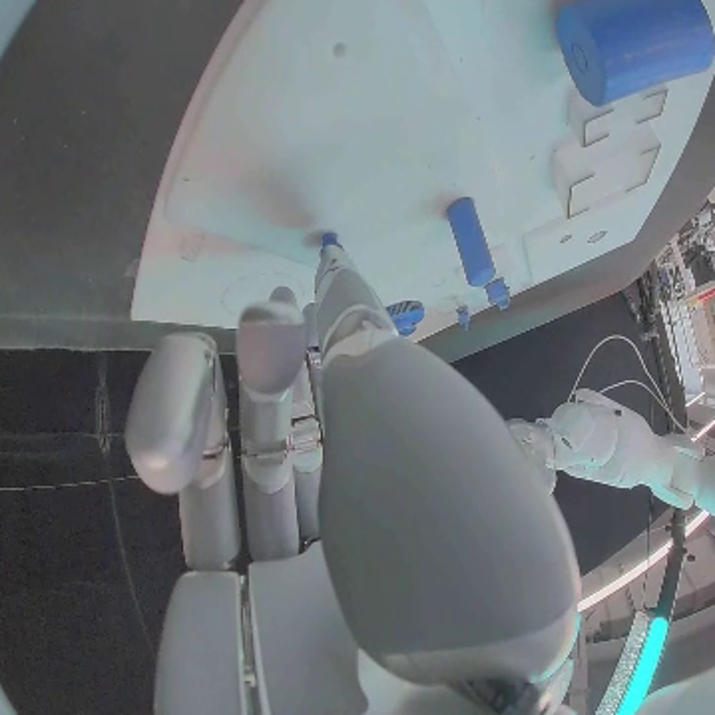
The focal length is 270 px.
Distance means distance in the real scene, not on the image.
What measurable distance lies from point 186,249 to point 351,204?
0.098 m

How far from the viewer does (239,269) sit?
0.167 meters

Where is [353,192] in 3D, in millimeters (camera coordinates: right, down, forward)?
(-3, -68, 130)

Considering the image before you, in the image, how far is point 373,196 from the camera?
0.136 m

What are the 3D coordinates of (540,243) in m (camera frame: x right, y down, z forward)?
(0.171, -0.089, 0.209)

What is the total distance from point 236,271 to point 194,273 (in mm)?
28

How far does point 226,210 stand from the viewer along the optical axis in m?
0.113

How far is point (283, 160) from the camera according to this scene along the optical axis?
0.103 m

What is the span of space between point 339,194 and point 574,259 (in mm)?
306

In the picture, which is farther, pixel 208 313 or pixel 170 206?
pixel 208 313

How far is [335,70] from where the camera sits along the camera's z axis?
0.247ft

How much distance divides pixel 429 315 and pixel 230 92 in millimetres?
308

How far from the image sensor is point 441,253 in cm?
20.7

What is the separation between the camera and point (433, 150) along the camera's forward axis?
11.4cm

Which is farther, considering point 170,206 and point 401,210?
point 401,210

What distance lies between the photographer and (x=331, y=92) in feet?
0.270

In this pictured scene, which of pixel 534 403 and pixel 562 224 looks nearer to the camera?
pixel 562 224
